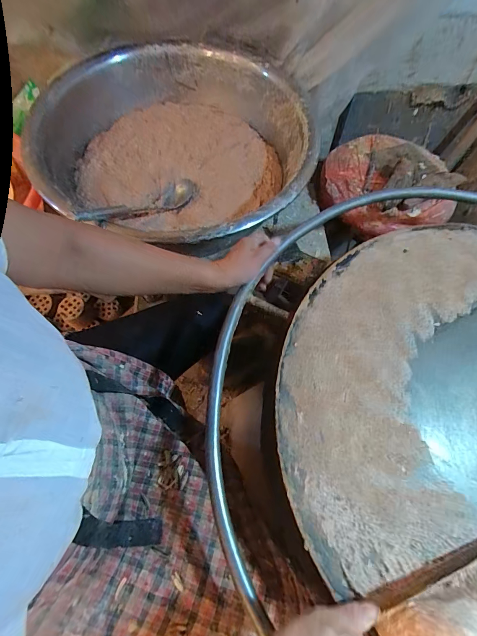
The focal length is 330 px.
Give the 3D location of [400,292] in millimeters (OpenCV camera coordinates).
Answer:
(248, -39, 513)

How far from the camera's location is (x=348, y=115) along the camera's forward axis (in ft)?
3.089

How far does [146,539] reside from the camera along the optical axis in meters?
0.452

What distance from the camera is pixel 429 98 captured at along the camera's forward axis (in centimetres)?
93.5

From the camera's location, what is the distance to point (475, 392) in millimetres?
452

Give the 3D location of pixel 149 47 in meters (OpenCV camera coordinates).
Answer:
(-0.224, -0.682, 0.843)

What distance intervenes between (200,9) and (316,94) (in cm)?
34.6

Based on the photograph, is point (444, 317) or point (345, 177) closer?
point (444, 317)

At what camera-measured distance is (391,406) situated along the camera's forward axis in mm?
439

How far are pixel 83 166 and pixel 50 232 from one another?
0.552 meters

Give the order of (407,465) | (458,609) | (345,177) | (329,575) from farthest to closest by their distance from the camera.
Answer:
(345,177), (407,465), (329,575), (458,609)

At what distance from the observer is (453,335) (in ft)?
1.586

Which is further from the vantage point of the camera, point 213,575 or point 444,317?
point 444,317

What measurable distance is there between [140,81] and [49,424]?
0.943m

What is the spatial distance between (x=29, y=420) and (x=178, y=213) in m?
0.636

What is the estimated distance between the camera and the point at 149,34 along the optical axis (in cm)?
83.8

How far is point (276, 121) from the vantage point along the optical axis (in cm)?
85.5

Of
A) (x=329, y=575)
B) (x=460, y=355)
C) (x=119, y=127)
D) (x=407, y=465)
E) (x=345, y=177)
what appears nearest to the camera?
(x=329, y=575)

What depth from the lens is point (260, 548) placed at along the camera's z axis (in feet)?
1.634

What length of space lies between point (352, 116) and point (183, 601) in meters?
1.139

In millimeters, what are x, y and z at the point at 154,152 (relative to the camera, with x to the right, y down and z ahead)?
(-215, -423, 852)

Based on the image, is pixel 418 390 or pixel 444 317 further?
pixel 444 317

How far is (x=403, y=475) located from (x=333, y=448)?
88 millimetres
